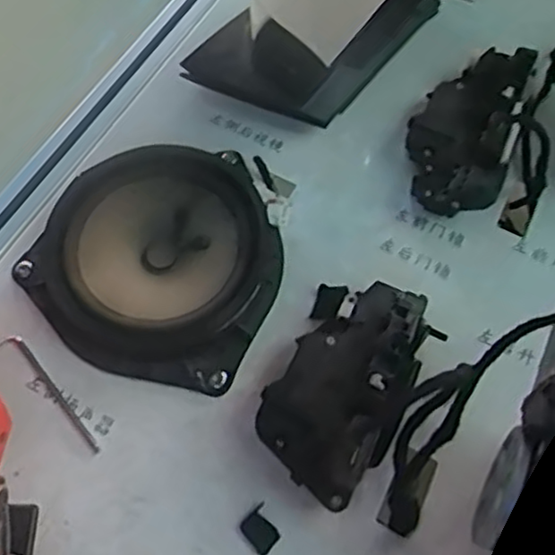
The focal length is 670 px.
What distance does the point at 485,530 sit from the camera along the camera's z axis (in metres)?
0.369

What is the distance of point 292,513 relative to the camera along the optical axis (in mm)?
434

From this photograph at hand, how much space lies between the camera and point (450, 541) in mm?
431

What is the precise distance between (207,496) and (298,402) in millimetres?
81

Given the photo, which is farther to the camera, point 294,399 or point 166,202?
point 166,202

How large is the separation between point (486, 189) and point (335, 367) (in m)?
0.172

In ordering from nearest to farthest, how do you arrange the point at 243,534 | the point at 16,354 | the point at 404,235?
the point at 243,534
the point at 16,354
the point at 404,235

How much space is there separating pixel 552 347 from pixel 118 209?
1.000 feet

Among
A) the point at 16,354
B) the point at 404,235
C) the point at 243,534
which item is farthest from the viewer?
the point at 404,235

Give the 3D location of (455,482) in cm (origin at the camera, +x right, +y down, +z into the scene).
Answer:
(11.0, 12.5, 44.7)

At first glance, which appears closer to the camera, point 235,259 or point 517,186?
point 235,259

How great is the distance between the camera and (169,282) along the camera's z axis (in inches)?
18.98

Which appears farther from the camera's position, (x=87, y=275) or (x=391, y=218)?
(x=391, y=218)

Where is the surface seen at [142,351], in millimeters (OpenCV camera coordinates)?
(-92, 49, 462)

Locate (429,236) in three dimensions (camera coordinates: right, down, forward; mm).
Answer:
(115, -33, 521)

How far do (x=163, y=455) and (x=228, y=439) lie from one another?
0.043 metres

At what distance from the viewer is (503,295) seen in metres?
0.494

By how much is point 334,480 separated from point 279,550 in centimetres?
6.1

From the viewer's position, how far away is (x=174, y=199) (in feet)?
1.658

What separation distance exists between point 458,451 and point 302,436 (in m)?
0.107

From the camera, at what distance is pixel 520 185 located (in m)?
0.559

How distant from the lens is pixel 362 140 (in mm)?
557

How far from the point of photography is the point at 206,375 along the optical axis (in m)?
0.465
